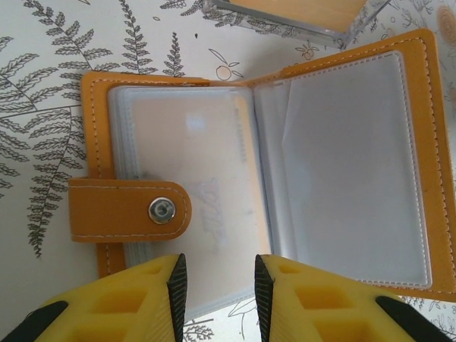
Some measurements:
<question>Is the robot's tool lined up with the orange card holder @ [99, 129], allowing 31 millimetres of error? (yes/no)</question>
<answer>no</answer>
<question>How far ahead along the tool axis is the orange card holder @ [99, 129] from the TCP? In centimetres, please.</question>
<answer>3.8 centimetres</answer>
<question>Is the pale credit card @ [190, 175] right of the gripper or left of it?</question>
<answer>left</answer>
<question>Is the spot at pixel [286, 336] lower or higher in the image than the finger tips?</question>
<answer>lower</answer>
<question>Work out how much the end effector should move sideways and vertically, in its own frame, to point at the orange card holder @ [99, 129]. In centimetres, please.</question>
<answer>4.7 centimetres to the left / 3.3 centimetres up</answer>
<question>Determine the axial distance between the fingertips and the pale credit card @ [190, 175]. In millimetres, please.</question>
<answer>38 millimetres</answer>
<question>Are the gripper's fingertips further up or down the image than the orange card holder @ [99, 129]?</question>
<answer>down</answer>
